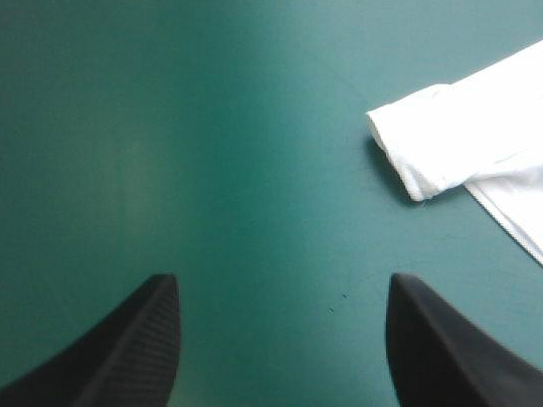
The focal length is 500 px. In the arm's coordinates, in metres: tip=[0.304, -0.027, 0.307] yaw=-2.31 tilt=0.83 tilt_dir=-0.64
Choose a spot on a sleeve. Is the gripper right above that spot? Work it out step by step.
Sleeve: pixel (444, 135)
Spot straight below the gripper: (327, 384)
Offset right in the picture: about 0.105 m
Offset up in the picture: about 0.177 m
Picture right, in the arm's axes = (cos(yaw), sin(yaw)) = (cos(-2.31), sin(-2.31)) = (-0.674, -0.739)
Picture up, in the arm's axes = (-sin(yaw), cos(yaw)) = (0.739, -0.674)
Move = offset right * picture right + offset up * picture up = 0.105 * (-0.674, -0.739) + 0.177 * (0.739, -0.674) = (0.060, -0.197) m
New position = tip + move = (0.304, -0.027) + (0.060, -0.197) = (0.364, -0.224) m
Length of the move = sqrt(0.060^2 + (-0.197)^2) = 0.206 m
Lined up (within 0.02 m)? 0.206 >= 0.02, so no
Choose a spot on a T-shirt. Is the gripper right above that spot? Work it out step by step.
T-shirt: pixel (517, 132)
Spot straight below the gripper: (327, 384)
Offset right in the picture: about 0.159 m
Offset up in the picture: about 0.176 m
Picture right, in the arm's axes = (cos(yaw), sin(yaw)) = (cos(-2.31), sin(-2.31)) = (-0.674, -0.739)
Picture up, in the arm's axes = (-sin(yaw), cos(yaw)) = (0.739, -0.674)
Move = offset right * picture right + offset up * picture up = 0.159 * (-0.674, -0.739) + 0.176 * (0.739, -0.674) = (0.023, -0.236) m
New position = tip + move = (0.304, -0.027) + (0.023, -0.236) = (0.327, -0.263) m
Length of the move = sqrt(0.023^2 + (-0.236)^2) = 0.237 m
Lined up (within 0.02 m)? 0.237 >= 0.02, so no
